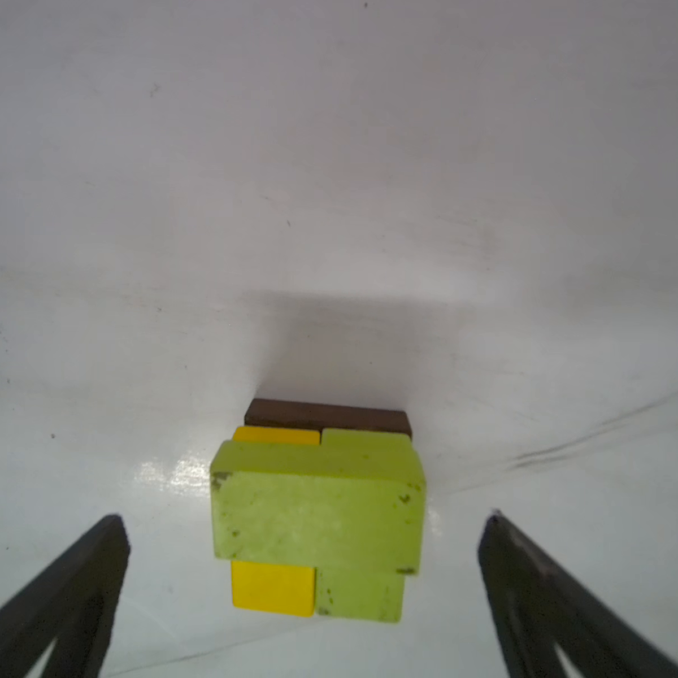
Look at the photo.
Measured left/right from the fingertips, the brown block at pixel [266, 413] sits 1.1 cm to the left.
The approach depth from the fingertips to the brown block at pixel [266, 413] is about 4.9 cm.
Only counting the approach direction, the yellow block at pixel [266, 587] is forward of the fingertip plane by 1.9 cm.
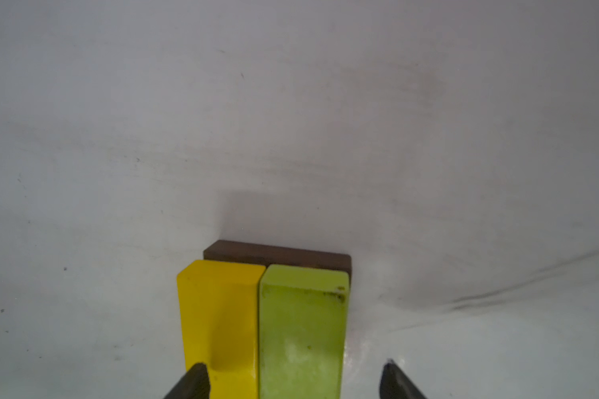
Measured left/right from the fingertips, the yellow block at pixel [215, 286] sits 2.6 cm to the left.
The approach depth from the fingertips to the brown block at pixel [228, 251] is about 3.7 cm.
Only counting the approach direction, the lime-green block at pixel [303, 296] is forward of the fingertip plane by 0.8 cm.
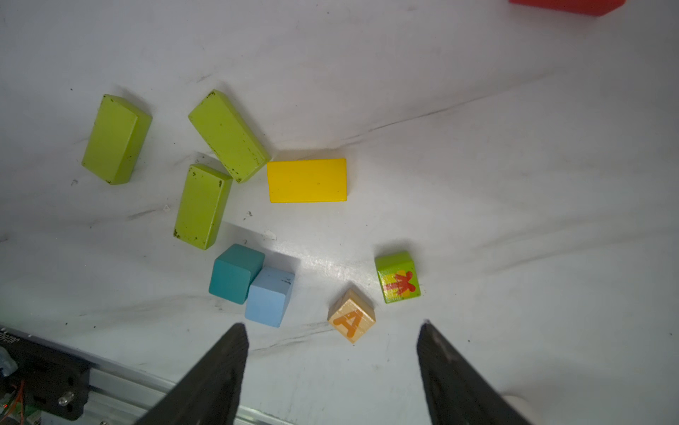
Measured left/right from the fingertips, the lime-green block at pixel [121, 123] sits 16.0 cm to the left.
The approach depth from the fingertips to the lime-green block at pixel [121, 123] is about 12.9 cm.
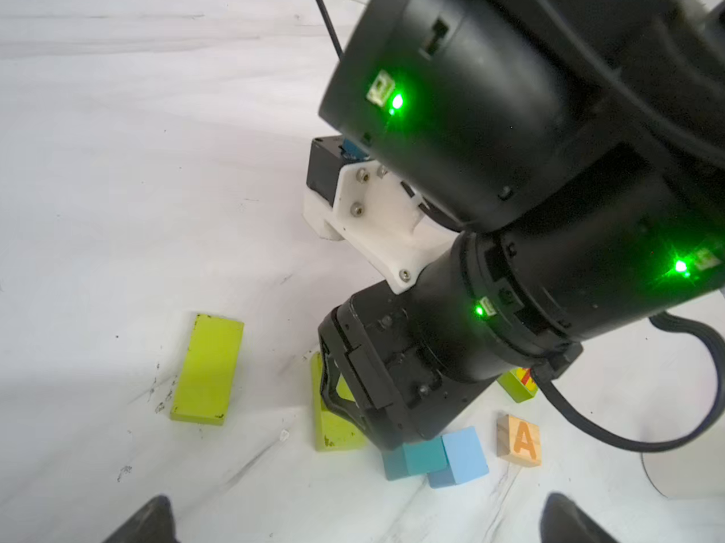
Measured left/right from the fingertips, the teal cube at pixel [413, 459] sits 3.5 cm to the right.
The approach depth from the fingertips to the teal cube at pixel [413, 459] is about 11.2 cm.
